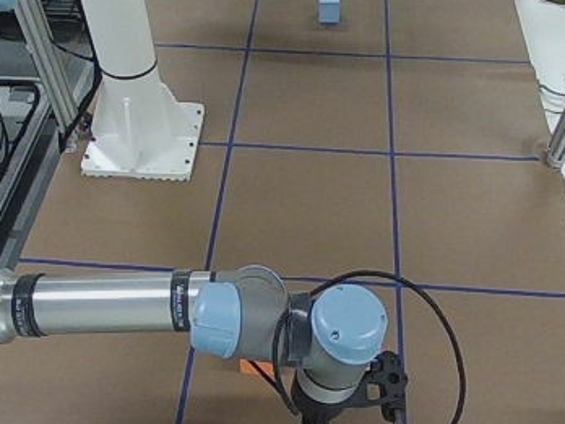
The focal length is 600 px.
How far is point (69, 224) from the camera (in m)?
1.32
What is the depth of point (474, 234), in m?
1.31
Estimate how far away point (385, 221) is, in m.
1.34
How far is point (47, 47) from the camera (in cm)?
127.7
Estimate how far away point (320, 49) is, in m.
1.71
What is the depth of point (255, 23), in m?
1.78
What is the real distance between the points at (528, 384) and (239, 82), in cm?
107.3
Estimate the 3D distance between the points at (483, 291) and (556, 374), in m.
0.21
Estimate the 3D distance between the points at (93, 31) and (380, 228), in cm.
71.5
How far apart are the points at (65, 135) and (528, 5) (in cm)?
159.6
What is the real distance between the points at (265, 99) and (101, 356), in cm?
82.9
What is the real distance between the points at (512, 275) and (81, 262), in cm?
90.4
